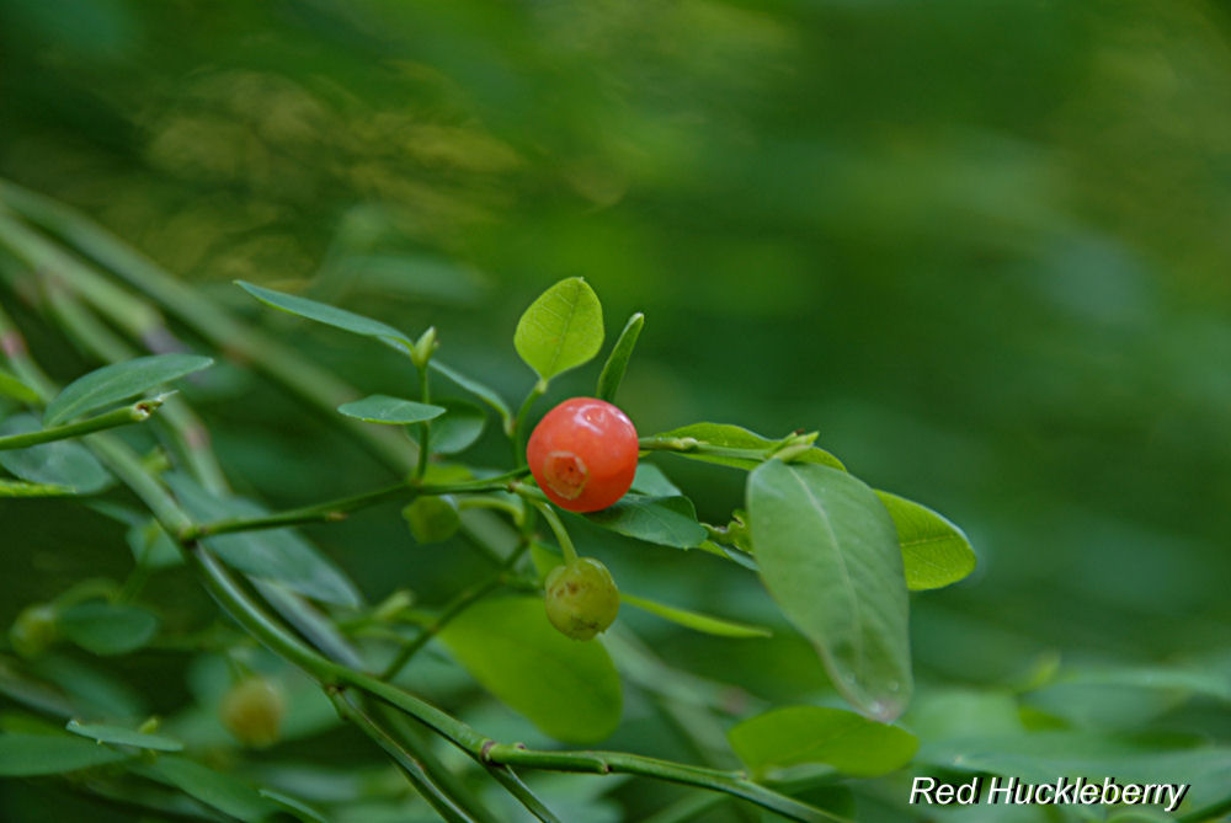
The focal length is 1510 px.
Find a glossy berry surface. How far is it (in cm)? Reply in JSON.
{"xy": [584, 454], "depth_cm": 10.7}
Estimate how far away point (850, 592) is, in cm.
9.8
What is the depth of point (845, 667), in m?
0.096
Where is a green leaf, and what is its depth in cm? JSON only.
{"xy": [837, 576], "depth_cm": 9.8}
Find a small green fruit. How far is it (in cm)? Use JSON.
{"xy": [581, 598], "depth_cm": 11.6}
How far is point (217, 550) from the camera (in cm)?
12.7
